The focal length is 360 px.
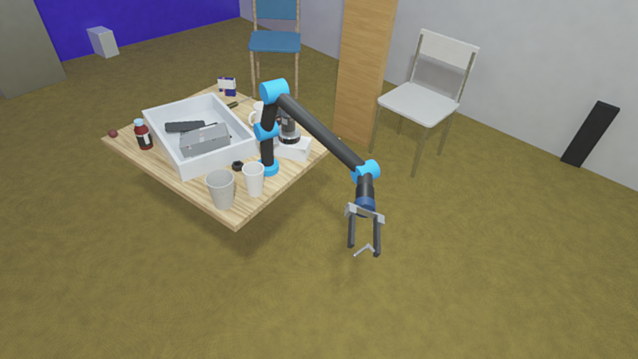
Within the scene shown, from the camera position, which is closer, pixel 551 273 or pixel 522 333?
pixel 522 333

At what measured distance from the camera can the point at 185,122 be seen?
1487mm

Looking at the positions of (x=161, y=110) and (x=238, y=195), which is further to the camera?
(x=161, y=110)

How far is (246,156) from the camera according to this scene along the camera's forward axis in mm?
1362

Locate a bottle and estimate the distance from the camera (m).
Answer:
(142, 134), 1.328 m

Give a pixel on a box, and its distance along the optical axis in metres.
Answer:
(293, 150), 1.348 metres

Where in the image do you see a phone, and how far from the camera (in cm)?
(184, 125), 145.9 cm

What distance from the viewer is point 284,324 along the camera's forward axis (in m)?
1.743

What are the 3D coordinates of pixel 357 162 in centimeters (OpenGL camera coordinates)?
(11.5, 5.2, -107.4)

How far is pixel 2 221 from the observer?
6.895 feet

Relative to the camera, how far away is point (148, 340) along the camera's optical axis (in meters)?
1.652

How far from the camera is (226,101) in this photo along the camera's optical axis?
166.7cm

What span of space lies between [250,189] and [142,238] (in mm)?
1217

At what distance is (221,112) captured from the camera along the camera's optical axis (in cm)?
153.9

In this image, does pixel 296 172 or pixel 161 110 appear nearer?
pixel 296 172

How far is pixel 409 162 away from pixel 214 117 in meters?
1.636

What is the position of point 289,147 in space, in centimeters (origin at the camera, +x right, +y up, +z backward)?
(-11.0, 12.0, -134.2)

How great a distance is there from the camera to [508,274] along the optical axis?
202.9cm

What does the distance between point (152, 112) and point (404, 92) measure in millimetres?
1747

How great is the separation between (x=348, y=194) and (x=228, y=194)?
4.561 ft
